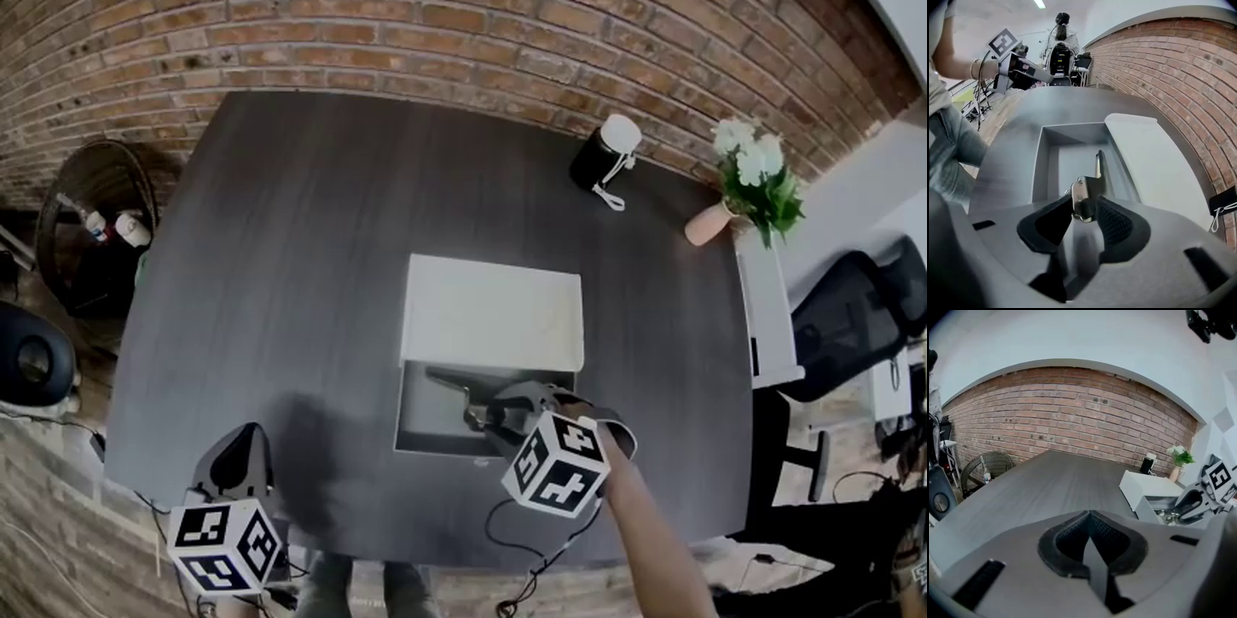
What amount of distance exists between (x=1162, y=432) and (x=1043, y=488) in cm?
96.0

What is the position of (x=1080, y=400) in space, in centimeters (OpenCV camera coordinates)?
(-2.5, -47.1, 59.3)

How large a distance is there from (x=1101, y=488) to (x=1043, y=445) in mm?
612

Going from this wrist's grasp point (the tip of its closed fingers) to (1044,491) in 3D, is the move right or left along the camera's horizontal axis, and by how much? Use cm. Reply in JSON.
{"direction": "left", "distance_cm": 13.6}

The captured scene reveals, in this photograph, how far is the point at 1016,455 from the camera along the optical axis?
0.77 m

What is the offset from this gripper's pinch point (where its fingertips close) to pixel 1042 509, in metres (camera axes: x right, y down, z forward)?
(-0.119, 0.061, 0.099)

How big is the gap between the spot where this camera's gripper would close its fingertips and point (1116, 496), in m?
0.24

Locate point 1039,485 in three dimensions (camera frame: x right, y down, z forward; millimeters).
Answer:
(-149, 73, 295)

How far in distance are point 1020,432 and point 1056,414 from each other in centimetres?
36.4

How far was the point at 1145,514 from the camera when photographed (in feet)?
0.63

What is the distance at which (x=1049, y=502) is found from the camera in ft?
0.77

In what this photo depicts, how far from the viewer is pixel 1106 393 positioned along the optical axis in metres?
0.56

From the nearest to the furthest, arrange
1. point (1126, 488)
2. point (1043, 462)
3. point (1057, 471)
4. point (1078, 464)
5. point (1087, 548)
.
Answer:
point (1087, 548), point (1126, 488), point (1057, 471), point (1043, 462), point (1078, 464)

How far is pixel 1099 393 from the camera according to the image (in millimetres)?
564

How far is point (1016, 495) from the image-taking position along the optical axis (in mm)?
227

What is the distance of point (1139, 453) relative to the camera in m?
0.69

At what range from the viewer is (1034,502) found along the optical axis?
0.22 metres

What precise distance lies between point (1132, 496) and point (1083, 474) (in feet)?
0.78

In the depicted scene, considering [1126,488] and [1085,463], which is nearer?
[1126,488]

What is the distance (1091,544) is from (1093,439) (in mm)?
647

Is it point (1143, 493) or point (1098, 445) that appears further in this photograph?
point (1098, 445)

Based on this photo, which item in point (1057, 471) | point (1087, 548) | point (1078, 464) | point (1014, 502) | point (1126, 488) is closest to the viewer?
point (1087, 548)

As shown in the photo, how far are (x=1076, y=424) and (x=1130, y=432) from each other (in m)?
0.43

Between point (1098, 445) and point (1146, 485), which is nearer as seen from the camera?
point (1146, 485)

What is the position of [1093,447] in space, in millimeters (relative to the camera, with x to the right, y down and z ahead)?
(88, -127, 705)

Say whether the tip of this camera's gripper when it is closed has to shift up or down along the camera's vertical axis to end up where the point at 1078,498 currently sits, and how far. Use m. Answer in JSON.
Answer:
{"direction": "down", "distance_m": 0.054}

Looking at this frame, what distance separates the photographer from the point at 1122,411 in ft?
1.95
